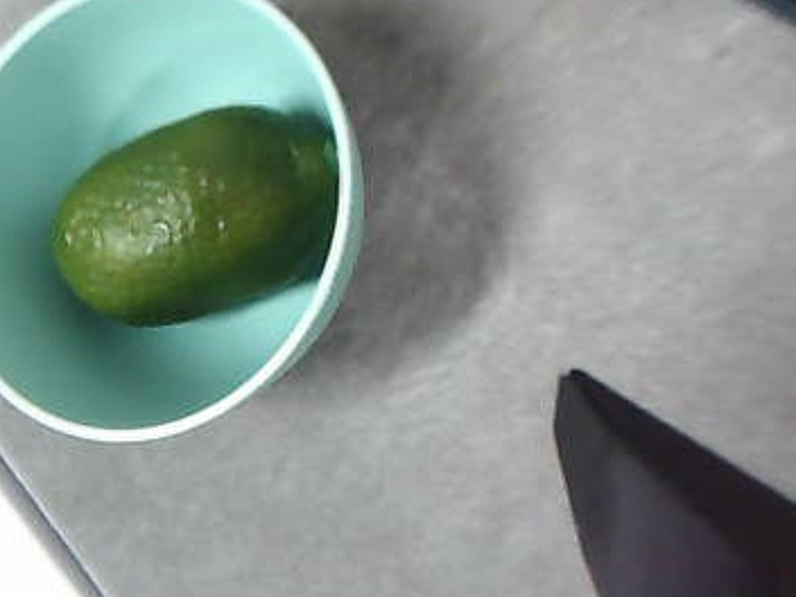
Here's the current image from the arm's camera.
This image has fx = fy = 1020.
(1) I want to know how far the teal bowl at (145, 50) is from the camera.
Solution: Approx. 293 mm.
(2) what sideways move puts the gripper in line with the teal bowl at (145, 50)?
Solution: Left by 35 mm.
